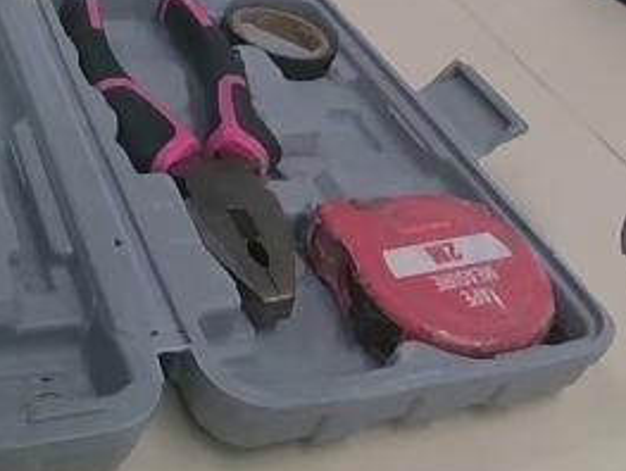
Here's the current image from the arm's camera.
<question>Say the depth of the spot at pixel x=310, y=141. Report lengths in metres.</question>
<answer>About 0.303m</answer>
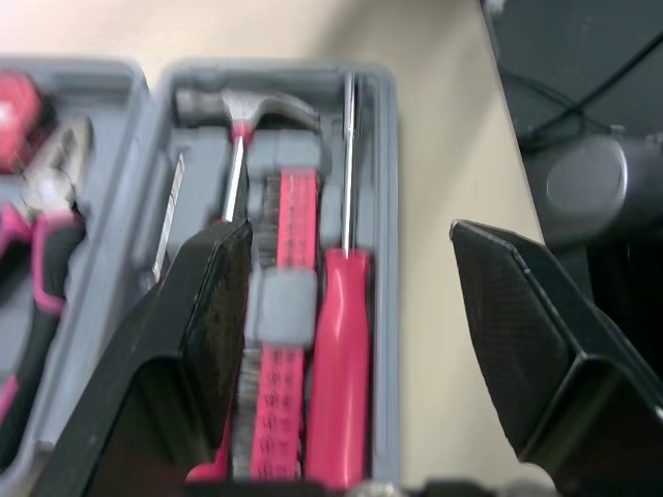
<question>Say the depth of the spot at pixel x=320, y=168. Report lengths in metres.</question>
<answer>About 0.197m</answer>
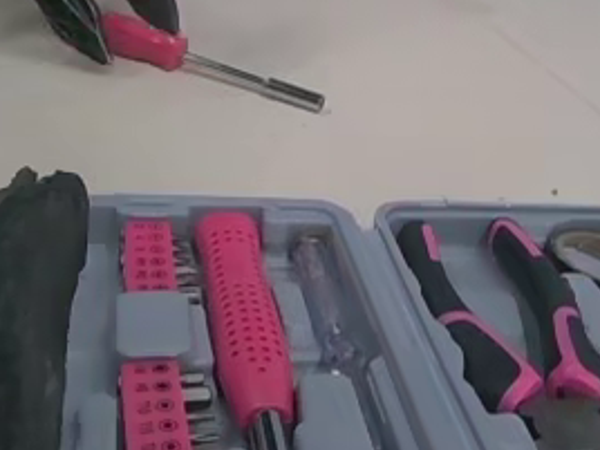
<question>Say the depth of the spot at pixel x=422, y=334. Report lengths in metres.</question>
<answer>About 0.289m</answer>
